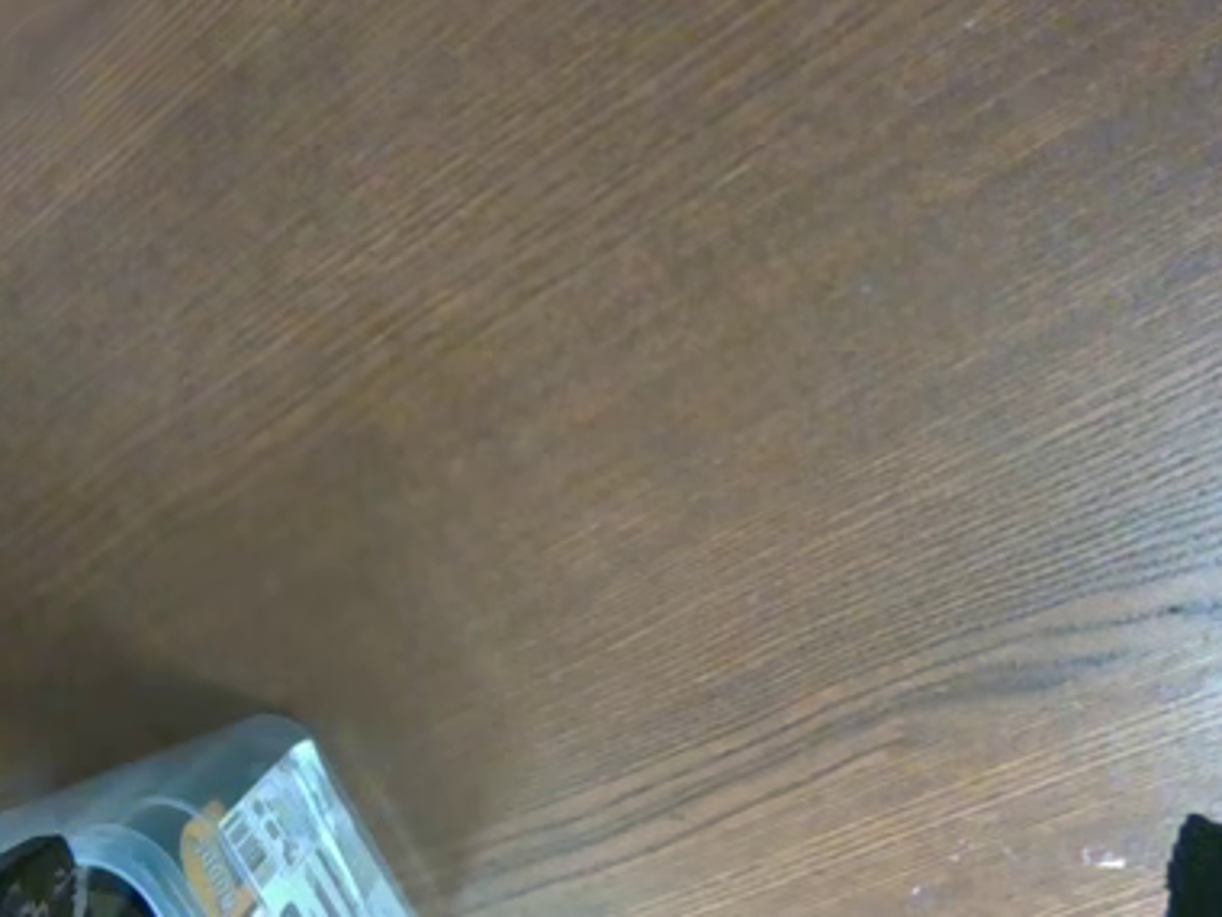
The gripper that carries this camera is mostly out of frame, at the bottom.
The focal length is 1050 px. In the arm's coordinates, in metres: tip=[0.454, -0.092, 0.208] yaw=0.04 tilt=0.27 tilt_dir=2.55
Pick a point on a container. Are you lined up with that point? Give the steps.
Container: pixel (220, 825)
Going straight down, the gripper lands at: (758, 443)
Offset right in the picture ≈ -0.144 m
Offset up in the picture ≈ -0.107 m
Picture right, in the arm's axes = (cos(yaw), sin(yaw)) = (cos(0.04), sin(0.04)) = (0.999, 0.040)
Picture up, in the arm's axes = (-sin(yaw), cos(yaw)) = (-0.040, 0.999)
Move = offset right × picture right + offset up × picture up = -0.144 × (0.999, 0.040) + (-0.107) × (-0.040, 0.999) = (-0.140, -0.113) m
Target = tip + move = (0.454, -0.092) + (-0.140, -0.113) = (0.314, -0.205) m
Distance to move = √((-0.140)² + (-0.113)²) = 0.180 m
Lined up (within 0.02 m)? 0.180 ≥ 0.02, so no
